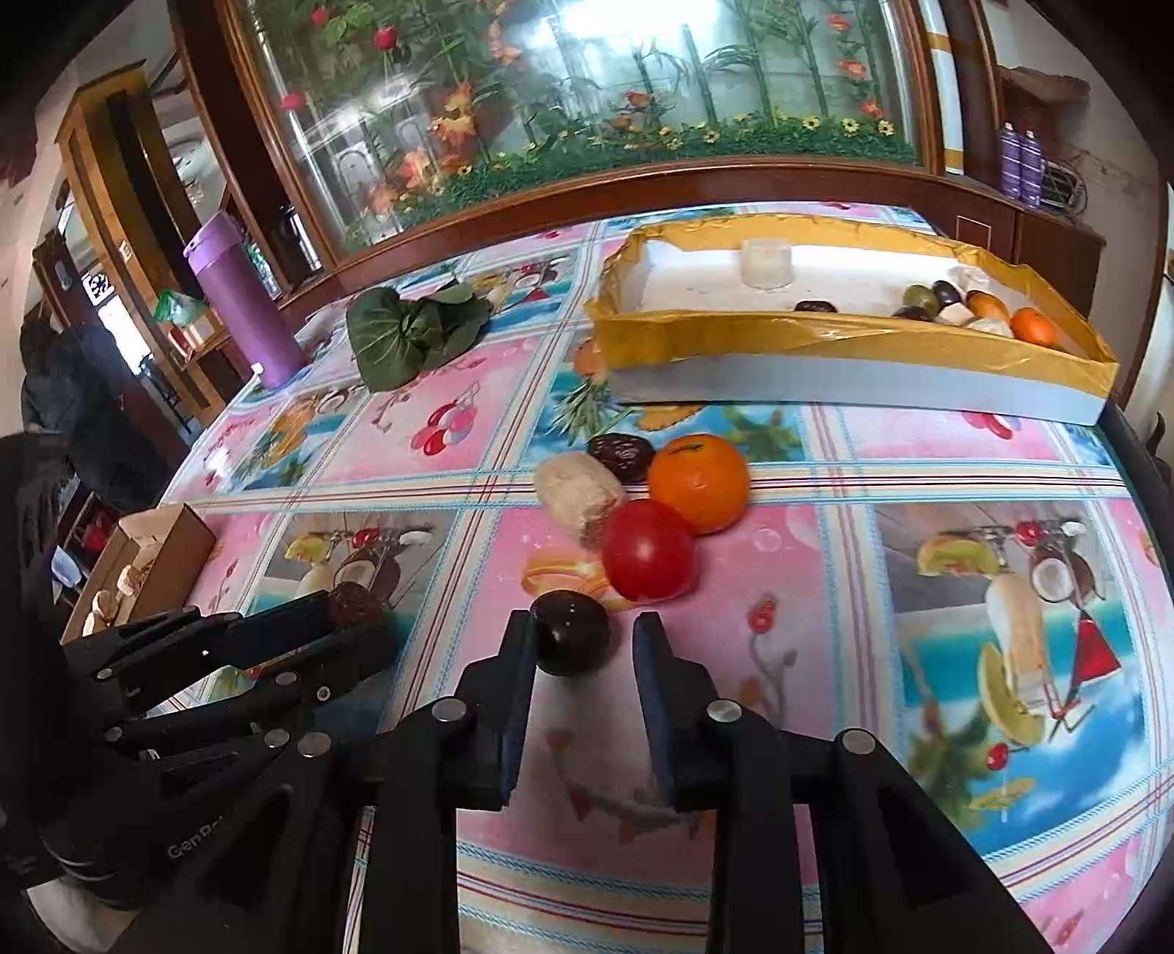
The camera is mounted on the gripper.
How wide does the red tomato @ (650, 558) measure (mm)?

27mm

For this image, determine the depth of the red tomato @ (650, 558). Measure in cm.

12.6cm

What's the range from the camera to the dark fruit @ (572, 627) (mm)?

125mm

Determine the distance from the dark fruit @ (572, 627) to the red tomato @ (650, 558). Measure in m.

0.030m

